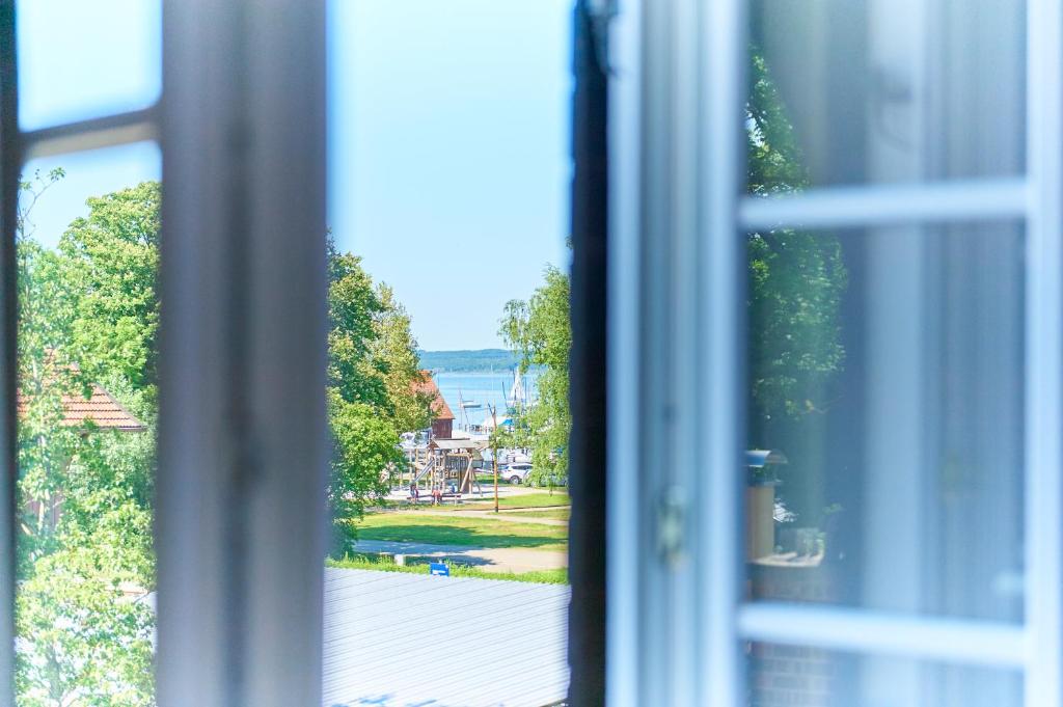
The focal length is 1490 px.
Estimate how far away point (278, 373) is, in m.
1.831
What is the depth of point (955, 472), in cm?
144.4
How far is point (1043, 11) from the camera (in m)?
1.420
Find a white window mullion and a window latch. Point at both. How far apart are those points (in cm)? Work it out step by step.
White window mullion: pixel (888, 206), depth ≈ 148.5 cm
Window latch: pixel (672, 526), depth ≈ 154.3 cm
Offset across the image ≈ 38.7 cm
Depth offset = 154.3 - 148.5 = 5.8 cm
Total distance = √(offset across the image² + depth offset²) = √(38.7² + 5.8²) = 39.1 cm
